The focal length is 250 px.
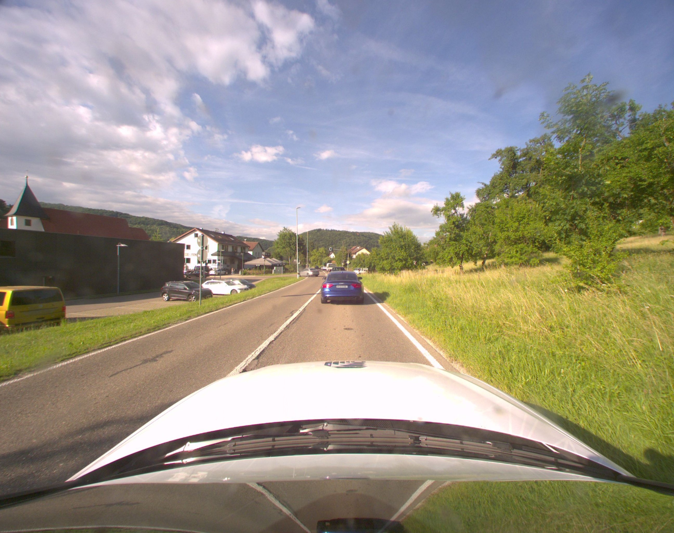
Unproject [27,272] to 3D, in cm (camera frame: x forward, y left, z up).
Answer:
(1995, 2488, -58)

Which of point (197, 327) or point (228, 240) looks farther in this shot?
point (228, 240)

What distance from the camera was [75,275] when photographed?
22877 mm

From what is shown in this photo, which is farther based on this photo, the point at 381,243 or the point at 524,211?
the point at 381,243

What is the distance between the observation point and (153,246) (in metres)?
29.8

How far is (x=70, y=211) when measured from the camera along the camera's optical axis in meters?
61.5

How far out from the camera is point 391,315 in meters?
7.86

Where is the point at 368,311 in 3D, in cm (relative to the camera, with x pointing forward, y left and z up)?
(866, -92, -159)

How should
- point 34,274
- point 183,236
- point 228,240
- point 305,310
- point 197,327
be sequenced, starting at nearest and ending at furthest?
point 197,327 < point 305,310 < point 34,274 < point 183,236 < point 228,240

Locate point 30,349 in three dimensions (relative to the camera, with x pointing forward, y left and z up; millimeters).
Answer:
(5684, 7014, -1878)

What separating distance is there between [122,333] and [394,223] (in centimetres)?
2865

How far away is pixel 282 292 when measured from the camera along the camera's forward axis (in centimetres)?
1600

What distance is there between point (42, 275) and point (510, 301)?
32575 mm

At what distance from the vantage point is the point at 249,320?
7.37 m

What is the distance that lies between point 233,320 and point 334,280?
13.1 ft

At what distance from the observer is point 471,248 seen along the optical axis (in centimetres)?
2440

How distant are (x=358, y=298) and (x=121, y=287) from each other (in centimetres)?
2925

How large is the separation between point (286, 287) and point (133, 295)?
17.0m

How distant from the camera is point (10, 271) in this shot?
1914cm

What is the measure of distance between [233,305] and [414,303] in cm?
723

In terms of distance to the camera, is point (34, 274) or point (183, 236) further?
point (183, 236)

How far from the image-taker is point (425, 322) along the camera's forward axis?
616 cm

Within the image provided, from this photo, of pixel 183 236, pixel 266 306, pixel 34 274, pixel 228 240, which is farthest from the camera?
pixel 228 240
